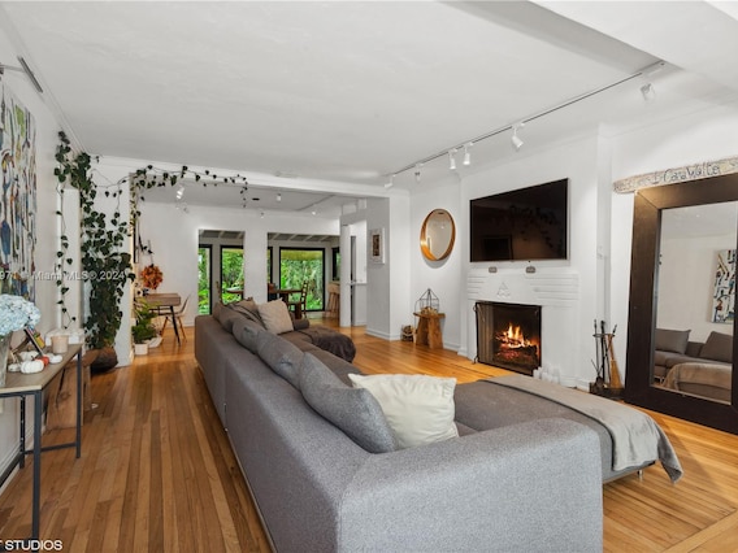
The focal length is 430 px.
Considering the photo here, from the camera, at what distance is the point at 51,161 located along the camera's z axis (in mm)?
3696

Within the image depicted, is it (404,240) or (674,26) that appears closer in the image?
(674,26)

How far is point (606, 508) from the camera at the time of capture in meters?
2.19

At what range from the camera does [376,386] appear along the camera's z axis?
5.85 ft

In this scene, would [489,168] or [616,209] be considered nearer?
[616,209]

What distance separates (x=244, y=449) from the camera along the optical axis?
222 cm

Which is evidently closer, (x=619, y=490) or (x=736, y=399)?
(x=619, y=490)

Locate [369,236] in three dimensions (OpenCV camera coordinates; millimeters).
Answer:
(16, -710, 7786)

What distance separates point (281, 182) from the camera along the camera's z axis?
6.13 m

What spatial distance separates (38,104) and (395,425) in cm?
359

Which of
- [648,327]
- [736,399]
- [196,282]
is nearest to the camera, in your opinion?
[736,399]

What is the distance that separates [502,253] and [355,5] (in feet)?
11.8

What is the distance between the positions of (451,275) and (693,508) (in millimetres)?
4471

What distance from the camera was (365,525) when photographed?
110 cm

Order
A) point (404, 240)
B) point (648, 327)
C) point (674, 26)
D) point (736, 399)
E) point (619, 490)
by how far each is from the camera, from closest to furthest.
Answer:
1. point (674, 26)
2. point (619, 490)
3. point (736, 399)
4. point (648, 327)
5. point (404, 240)

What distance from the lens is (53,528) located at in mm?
2034

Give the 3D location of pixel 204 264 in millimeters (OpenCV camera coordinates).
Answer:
(-3978, -299, 10582)

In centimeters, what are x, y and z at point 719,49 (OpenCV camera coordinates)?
(177, -114, 217)

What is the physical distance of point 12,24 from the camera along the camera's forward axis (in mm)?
2407

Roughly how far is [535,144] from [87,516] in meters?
4.72

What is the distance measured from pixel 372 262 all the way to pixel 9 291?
563 centimetres

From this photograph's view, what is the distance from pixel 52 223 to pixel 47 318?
0.82m

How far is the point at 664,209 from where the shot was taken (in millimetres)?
3660
